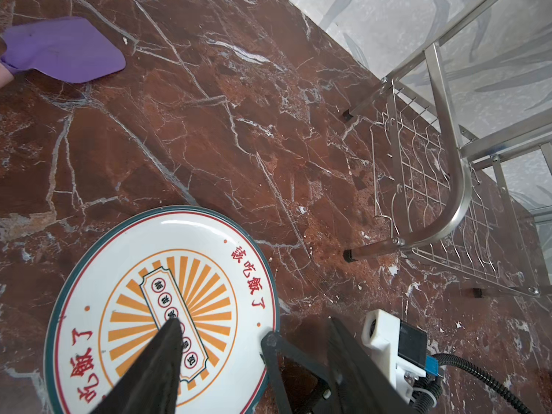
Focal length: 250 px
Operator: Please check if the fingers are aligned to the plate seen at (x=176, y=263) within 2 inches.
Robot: nope
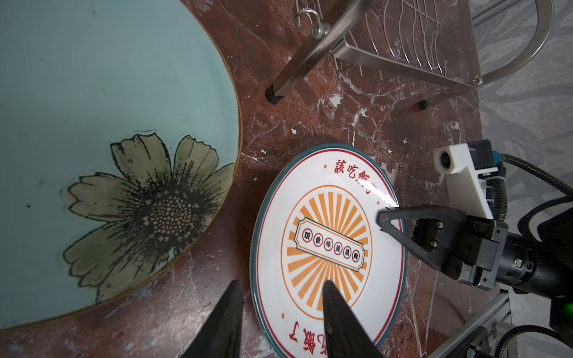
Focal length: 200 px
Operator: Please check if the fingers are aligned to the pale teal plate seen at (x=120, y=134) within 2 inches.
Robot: nope
